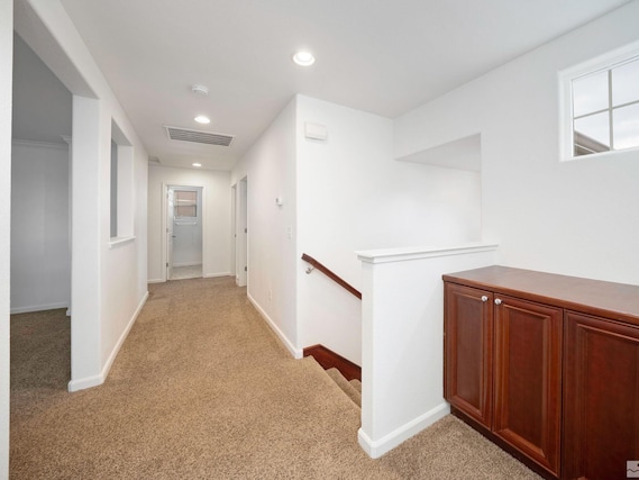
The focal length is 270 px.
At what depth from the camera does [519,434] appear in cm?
133

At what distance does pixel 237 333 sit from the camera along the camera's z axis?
10.3ft

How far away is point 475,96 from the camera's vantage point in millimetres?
2217

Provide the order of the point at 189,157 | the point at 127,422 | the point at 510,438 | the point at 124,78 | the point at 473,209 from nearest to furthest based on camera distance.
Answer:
the point at 510,438 < the point at 127,422 < the point at 124,78 < the point at 473,209 < the point at 189,157

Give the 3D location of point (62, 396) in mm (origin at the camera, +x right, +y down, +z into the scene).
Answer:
(-1816, 1109, 2051)

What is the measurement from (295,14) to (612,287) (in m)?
2.35

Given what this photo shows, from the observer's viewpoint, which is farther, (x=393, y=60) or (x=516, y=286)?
(x=393, y=60)

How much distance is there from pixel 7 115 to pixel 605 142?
3.02 meters

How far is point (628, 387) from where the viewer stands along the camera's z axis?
981 mm

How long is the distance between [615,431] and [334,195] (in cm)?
236

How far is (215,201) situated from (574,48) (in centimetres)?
612

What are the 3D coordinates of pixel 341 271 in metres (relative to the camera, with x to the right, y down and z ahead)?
(0.25, 0.33, 2.81)

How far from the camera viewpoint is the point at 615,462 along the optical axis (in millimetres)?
1013

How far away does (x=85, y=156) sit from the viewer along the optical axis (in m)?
2.14

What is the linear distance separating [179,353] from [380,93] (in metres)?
3.11

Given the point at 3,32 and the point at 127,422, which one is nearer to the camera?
the point at 3,32

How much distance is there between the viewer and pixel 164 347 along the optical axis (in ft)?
9.13

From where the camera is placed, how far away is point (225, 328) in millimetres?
3263

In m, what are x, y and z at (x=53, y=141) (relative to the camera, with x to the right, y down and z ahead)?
(-3.64, -1.36, 3.98)

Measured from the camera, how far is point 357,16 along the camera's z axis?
5.23 ft

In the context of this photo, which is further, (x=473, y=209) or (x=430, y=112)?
(x=473, y=209)

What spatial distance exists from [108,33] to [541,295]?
296 cm

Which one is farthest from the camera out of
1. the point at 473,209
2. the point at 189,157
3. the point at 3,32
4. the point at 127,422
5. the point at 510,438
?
the point at 189,157
